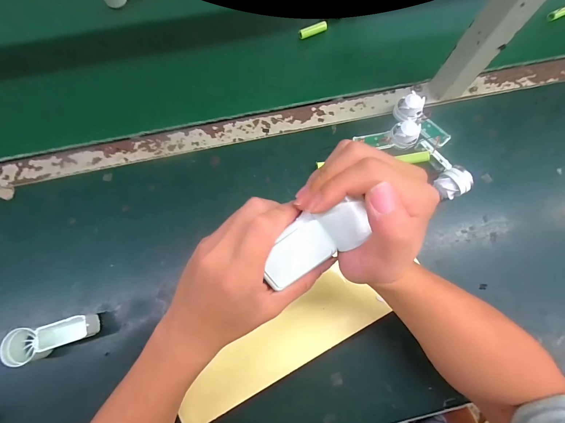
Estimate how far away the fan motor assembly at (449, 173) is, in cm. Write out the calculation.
Opposite edges: (424, 139), (458, 196)
True size ≈ 9.4 cm
Size in the image = sqrt((458 - 424)^2 + (196 - 139)^2) = 66 px
Focal length ≈ 280 px
Distance = focal length * true size / size in the image = 280 * 9.4 / 66 = 39.9 cm
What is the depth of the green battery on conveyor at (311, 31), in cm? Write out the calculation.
Opposite edges: (299, 35), (327, 24)
True size ≈ 5.3 cm
Size in the image = sqrt((327 - 299)^2 + (35 - 24)^2) = 30 px
Distance = focal length * true size / size in the image = 280 * 5.3 / 30 = 49.5 cm
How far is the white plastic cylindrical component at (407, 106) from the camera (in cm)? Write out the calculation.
Opposite edges: (394, 106), (424, 106)
True size ≈ 4.5 cm
Size in the image = 424 - 394 = 30 px
Distance = focal length * true size / size in the image = 280 * 4.5 / 30 = 42.0 cm
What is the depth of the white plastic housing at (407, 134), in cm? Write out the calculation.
Opposite edges: (390, 131), (420, 131)
True size ≈ 4.5 cm
Size in the image = 420 - 390 = 30 px
Distance = focal length * true size / size in the image = 280 * 4.5 / 30 = 42.0 cm
